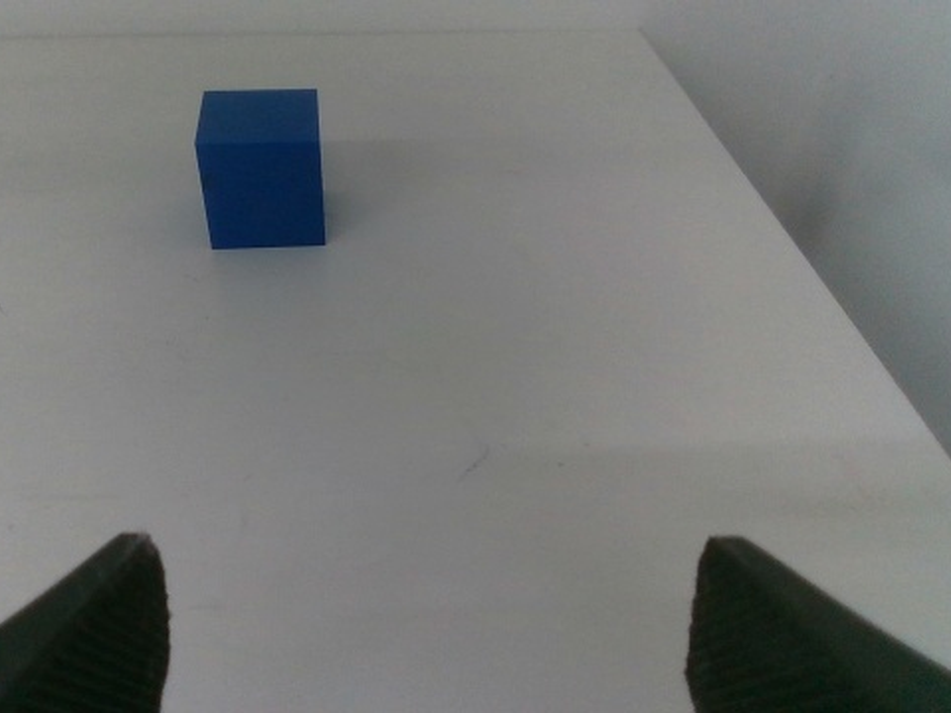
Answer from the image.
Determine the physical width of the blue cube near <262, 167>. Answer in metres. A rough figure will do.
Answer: About 0.05 m across.
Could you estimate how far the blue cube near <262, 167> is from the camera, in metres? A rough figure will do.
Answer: Looks like 0.37 m.
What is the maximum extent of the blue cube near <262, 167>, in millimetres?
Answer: It comes to about 71 mm.
